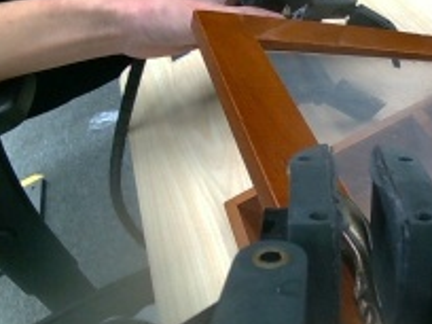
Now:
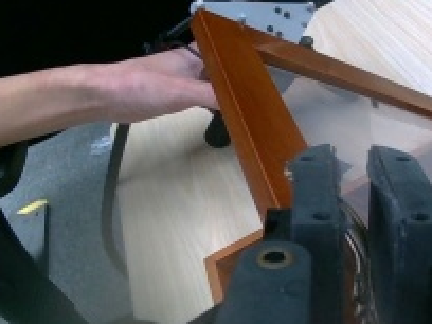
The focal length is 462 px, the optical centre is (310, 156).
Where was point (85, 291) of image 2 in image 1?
[81, 265]
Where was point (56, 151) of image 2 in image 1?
[53, 126]
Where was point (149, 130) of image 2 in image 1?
[162, 77]
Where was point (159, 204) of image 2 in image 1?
[174, 149]
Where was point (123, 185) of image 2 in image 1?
[135, 131]
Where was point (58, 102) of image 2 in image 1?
[71, 28]
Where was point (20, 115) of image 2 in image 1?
[29, 40]
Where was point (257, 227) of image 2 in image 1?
hidden
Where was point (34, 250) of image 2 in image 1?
hidden
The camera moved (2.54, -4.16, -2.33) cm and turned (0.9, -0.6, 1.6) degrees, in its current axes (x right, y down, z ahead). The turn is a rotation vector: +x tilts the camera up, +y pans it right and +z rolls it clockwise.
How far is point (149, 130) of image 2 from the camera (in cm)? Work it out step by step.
In image 1: (162, 77)
Lens distortion: small
With the camera's turn undone = (162, 77) rotated by (-0.9, 0.6, -1.6) degrees = (166, 89)
Disparity in y = 89 - 130 = -41 px
Pixels from centre = 89 - 156 = -67 px
Depth = (focal length · move down - pixels from centre · move ahead) / disparity = (462 · (-4.16) - (-67) · (-2.33)) / (-41) = (-1921.92 - 156.11) / (-41) = -2078.03 / (-41) = 50.7 cm
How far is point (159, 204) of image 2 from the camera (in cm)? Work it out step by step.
In image 1: (174, 149)
Lens distortion: small
With the camera's turn undone = (174, 149) rotated by (-0.9, 0.6, -1.6) degrees = (179, 160)
Disparity in y = 160 - 204 = -44 px
Pixels from centre = 160 - 156 = 4 px
Depth = (focal length · move down - pixels from centre · move ahead) / disparity = (462 · (-4.16) - 4 · (-2.33)) / (-44) = (-1921.92 - (-9.32)) / (-44) = -1912.6 / (-44) = 43.5 cm
